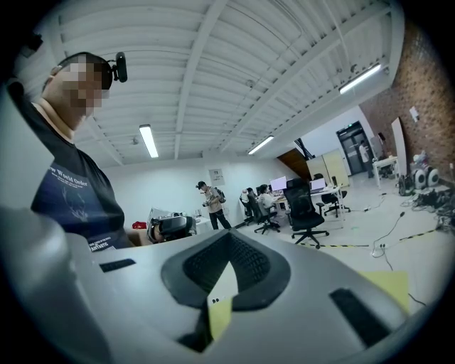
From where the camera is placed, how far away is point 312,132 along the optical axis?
5167 millimetres

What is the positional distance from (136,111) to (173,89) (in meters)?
0.828

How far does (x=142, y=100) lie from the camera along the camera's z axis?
1250mm

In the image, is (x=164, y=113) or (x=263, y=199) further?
(x=263, y=199)

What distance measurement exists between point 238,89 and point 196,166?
2719 mm

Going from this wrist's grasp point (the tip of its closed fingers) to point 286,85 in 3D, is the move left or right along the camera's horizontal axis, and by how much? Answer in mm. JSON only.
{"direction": "right", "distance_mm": 1066}

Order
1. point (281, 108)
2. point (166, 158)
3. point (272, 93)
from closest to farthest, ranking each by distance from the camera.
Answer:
point (272, 93) → point (281, 108) → point (166, 158)

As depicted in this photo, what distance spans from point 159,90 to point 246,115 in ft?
6.322

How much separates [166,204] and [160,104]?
2.636 meters

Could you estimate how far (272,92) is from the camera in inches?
66.20

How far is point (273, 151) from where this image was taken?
14.513 ft

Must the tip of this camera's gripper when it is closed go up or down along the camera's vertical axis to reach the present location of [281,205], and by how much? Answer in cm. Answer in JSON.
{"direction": "down", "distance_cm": 86.4}

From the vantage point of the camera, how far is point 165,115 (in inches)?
70.94

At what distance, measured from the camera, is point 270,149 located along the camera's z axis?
4.430m

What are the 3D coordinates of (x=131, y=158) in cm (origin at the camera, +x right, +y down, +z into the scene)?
(-302.6, -62.2, 266.3)

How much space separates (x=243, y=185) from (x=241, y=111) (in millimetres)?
2702

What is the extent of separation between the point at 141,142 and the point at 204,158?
208.9cm

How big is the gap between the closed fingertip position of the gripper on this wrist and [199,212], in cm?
338.2

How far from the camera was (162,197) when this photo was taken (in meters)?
2.933

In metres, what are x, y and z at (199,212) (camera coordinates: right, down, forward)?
(-0.913, 1.047, 3.213)

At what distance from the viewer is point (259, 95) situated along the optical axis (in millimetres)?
1862

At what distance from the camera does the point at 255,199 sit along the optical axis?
2555 millimetres

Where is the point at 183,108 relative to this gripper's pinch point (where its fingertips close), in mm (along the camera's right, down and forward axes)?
(-759, -1257, 1461)

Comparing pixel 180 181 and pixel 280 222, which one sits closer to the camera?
pixel 280 222

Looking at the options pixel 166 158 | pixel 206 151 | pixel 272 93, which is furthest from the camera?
pixel 206 151

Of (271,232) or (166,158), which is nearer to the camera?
(271,232)

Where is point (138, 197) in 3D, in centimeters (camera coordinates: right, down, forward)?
(-265.5, 57.1, 261.8)
